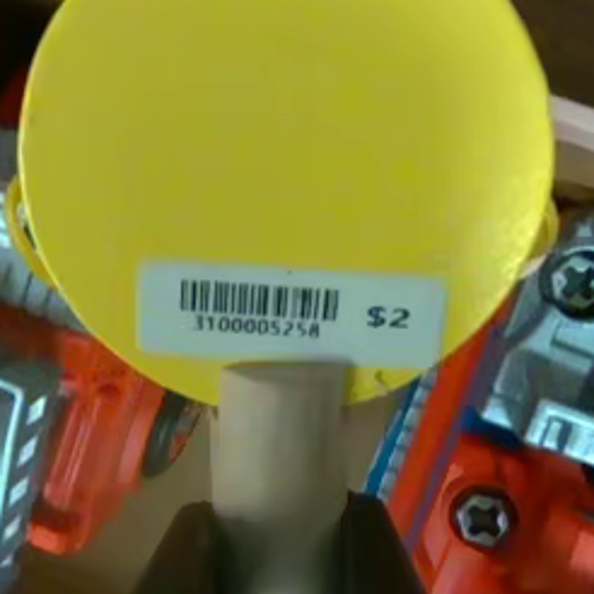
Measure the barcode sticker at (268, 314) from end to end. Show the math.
Real span ≈ 3.1 cm
Edge pixels: (139, 307), (443, 324)
Apparent span = √((443 − 139)² + (324 − 307)²) = 304 px
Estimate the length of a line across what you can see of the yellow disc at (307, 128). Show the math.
Real span ≈ 5.1 cm
Edge pixels: (22, 184), (544, 82)
Apparent span = √((544 − 22)² + (184 − 82)²) = 532 px
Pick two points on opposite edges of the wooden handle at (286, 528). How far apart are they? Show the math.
Real span ≈ 1.1 cm
Edge pixels: (225, 528), (334, 528)
Apparent span = 334 − 225 = 109 px
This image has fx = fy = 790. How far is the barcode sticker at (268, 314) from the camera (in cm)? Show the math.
Depth = focal length × real span / apparent span = 790 × 3.1 / 304 = 8.1 cm
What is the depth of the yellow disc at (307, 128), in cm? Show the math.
Depth = focal length × real span / apparent span = 790 × 5.1 / 532 = 7.6 cm
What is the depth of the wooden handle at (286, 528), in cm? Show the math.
Depth = focal length × real span / apparent span = 790 × 1.1 / 109 = 8.0 cm
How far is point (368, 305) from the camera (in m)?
0.079
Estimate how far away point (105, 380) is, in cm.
14.5
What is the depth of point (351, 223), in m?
0.077
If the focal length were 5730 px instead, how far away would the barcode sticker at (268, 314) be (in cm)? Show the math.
Depth = focal length × real span / apparent span = 5730 × 3.1 / 304 = 58.4 cm
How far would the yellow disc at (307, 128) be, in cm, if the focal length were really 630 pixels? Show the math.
Depth = focal length × real span / apparent span = 630 × 5.1 / 532 = 6.0 cm
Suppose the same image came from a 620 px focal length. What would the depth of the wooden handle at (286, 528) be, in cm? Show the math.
Depth = focal length × real span / apparent span = 620 × 1.1 / 109 = 6.3 cm
